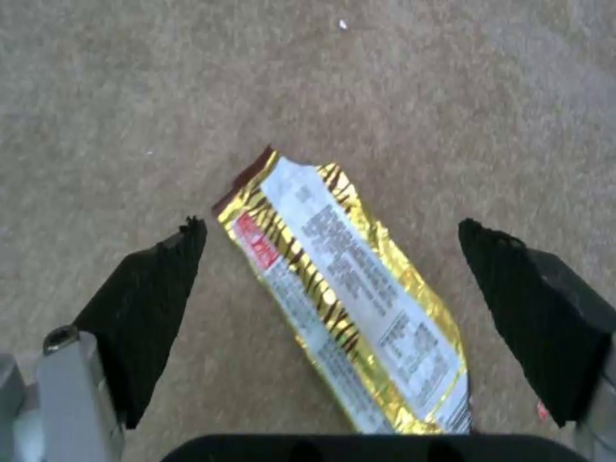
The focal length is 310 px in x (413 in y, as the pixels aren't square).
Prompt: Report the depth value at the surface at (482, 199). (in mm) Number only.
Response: 226

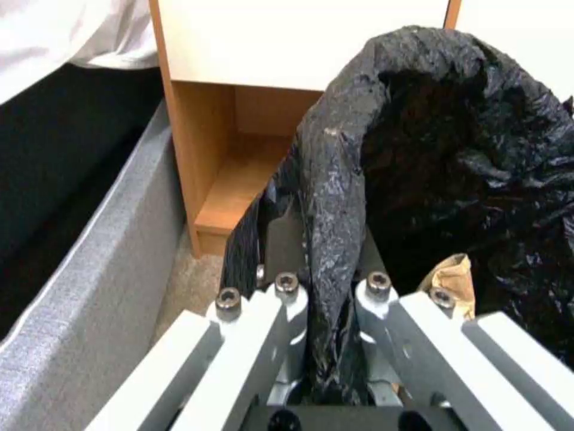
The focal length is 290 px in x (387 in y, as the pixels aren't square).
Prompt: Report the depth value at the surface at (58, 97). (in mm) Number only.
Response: 328

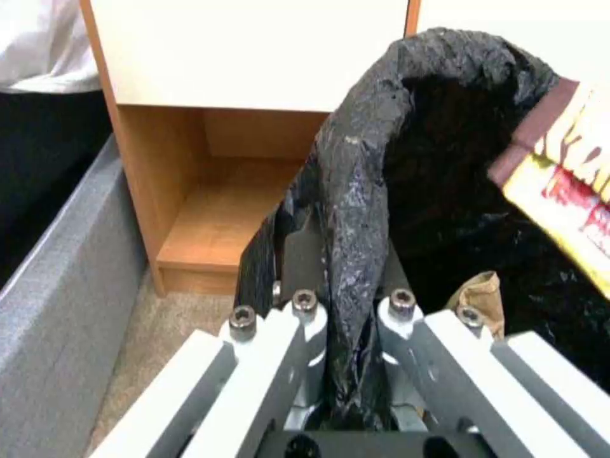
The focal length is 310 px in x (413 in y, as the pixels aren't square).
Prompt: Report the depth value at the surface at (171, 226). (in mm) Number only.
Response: 584

